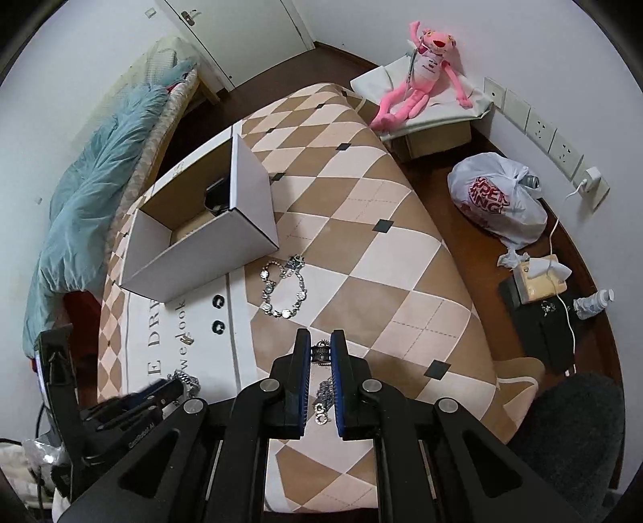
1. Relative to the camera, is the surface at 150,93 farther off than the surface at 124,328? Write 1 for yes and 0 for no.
1
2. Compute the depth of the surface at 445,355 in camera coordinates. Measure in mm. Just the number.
147
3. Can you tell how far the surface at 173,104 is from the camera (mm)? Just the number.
954
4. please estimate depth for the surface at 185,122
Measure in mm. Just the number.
1845
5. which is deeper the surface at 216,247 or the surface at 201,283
surface at 201,283
